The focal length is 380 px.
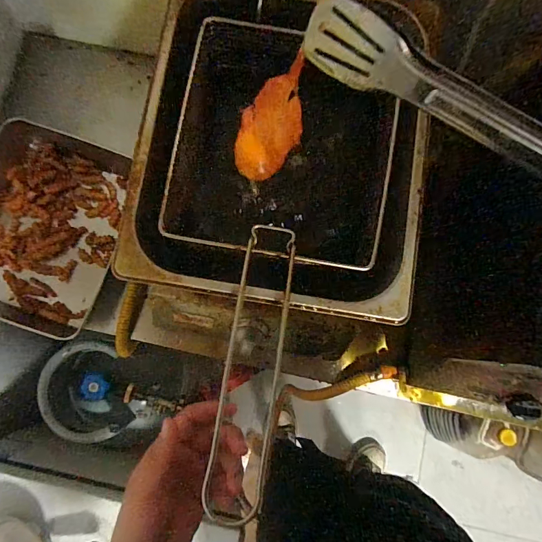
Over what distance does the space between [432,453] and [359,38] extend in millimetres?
1436

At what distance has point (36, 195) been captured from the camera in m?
0.592

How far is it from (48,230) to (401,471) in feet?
4.321

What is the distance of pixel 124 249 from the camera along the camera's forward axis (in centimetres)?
33.4

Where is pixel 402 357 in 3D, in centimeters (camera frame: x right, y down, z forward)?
(19.2, 13.1, 59.2)

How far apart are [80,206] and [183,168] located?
30.5 centimetres

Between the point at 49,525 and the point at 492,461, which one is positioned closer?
the point at 49,525

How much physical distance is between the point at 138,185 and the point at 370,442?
1261 mm

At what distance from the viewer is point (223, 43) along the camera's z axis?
0.404 metres

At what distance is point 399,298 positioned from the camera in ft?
1.157

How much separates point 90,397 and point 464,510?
4.270 feet

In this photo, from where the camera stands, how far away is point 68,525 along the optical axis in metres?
0.596

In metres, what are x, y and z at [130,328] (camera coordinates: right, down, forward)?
(-0.228, 0.094, 0.594)

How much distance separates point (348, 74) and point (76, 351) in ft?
2.150

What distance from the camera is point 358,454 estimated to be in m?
1.300

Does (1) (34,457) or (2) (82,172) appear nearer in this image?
(2) (82,172)

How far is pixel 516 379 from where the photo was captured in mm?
539

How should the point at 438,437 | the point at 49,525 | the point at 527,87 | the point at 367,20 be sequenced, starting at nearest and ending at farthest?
the point at 367,20, the point at 527,87, the point at 49,525, the point at 438,437

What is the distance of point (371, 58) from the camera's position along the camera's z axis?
255 mm

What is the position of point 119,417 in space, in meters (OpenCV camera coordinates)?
(-0.307, 0.297, 0.731)

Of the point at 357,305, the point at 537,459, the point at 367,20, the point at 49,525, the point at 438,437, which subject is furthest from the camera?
the point at 438,437

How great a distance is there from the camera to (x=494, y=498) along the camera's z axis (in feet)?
4.432
